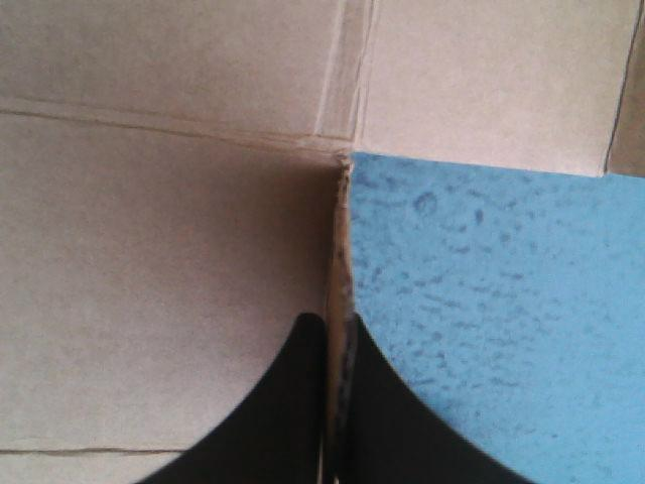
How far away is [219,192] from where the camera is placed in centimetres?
16.1

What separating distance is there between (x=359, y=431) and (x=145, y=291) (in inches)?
4.44

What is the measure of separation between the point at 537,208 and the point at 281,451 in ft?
0.547

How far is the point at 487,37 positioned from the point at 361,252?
8.5 centimetres

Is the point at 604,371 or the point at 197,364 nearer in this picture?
the point at 197,364

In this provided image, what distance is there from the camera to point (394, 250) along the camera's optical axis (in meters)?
0.189

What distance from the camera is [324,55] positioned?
15.7 centimetres

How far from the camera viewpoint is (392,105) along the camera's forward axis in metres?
0.166

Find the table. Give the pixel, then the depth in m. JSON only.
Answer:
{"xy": [484, 301], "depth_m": 0.208}

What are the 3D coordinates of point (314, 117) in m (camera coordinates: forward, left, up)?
(0.161, 0.002, 0.033)

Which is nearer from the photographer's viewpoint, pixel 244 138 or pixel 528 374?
pixel 244 138

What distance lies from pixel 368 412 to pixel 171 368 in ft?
0.383

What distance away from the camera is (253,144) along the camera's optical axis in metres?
0.159

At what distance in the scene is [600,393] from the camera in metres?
0.243

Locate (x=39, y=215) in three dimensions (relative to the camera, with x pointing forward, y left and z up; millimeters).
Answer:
(150, 84, 1)

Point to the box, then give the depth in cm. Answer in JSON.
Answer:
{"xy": [152, 252], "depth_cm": 16.2}

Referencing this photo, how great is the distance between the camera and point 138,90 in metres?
0.147

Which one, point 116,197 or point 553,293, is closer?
point 116,197

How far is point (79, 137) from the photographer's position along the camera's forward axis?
0.482ft
